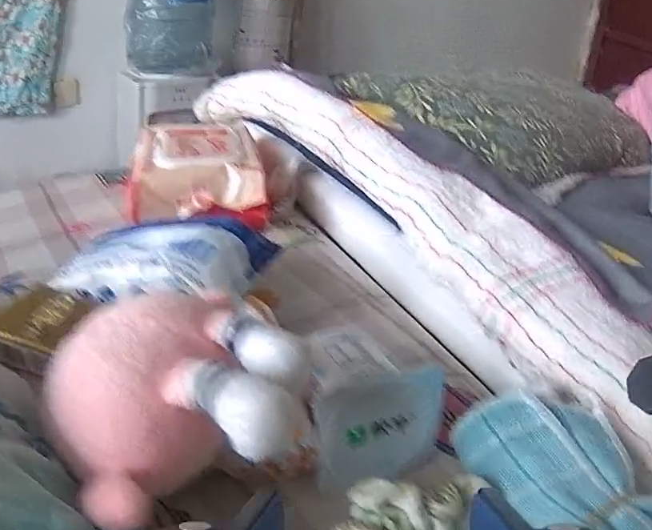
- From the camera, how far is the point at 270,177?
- Maybe 20.5 inches.
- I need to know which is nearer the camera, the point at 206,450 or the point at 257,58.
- The point at 206,450.
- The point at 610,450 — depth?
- That's 9.6 inches.
